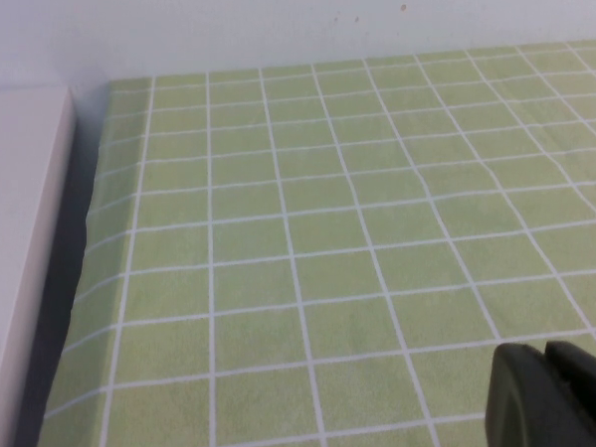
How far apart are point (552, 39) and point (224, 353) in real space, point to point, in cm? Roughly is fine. 50cm
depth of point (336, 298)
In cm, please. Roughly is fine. 35cm
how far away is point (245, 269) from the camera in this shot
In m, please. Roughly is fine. 0.37m
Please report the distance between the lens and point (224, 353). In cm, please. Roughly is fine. 32cm
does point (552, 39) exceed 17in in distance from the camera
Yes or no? yes
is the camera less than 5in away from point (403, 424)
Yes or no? no
